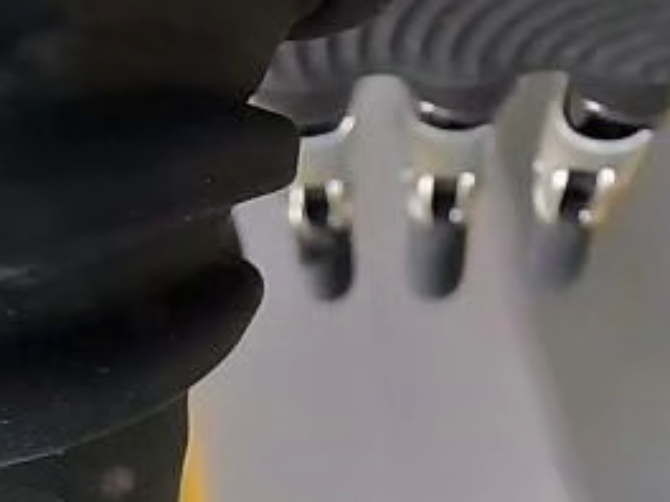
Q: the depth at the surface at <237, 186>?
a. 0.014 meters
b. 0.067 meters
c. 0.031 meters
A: b
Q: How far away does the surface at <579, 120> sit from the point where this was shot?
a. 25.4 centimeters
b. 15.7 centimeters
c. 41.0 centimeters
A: b
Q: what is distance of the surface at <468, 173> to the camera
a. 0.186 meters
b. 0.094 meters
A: a
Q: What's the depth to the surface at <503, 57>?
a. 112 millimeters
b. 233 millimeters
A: a
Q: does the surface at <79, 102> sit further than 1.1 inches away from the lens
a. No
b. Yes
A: b
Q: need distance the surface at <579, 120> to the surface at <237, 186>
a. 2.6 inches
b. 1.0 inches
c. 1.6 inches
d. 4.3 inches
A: d
